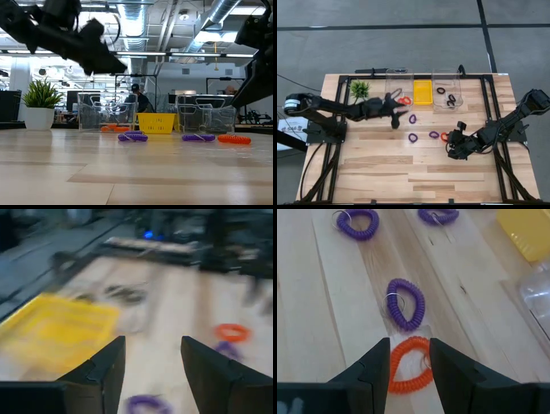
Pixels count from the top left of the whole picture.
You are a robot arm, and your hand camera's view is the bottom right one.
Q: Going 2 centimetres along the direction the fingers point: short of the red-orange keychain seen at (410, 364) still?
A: Yes.
